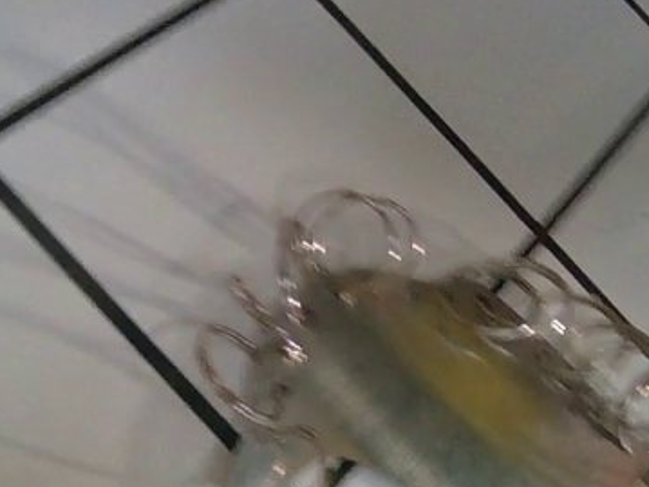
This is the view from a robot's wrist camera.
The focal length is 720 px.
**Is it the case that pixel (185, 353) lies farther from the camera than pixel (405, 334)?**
No

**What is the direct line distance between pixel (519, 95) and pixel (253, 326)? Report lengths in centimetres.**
11

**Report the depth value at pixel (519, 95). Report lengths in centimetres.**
21

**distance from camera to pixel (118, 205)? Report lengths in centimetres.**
15

